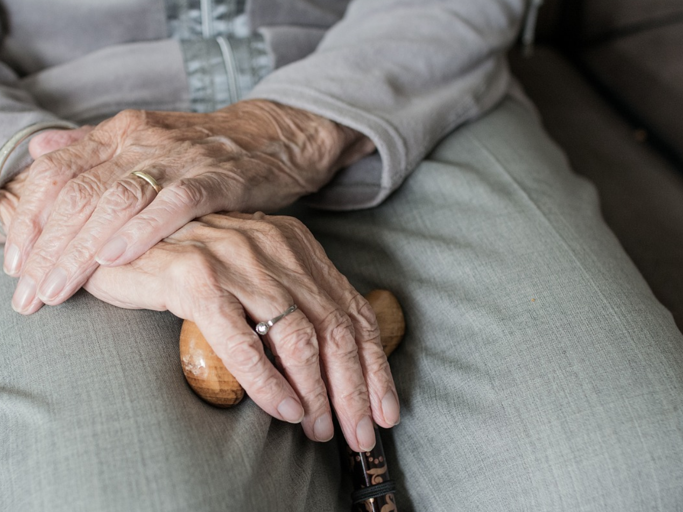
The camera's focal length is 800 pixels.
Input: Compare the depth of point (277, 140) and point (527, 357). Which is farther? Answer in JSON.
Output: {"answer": "point (277, 140)"}
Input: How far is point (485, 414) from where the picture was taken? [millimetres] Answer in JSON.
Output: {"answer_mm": 391}
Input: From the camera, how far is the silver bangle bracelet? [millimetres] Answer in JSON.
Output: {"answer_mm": 424}
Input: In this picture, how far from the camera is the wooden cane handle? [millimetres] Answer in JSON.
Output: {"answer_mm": 370}
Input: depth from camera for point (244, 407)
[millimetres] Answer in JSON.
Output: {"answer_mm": 382}
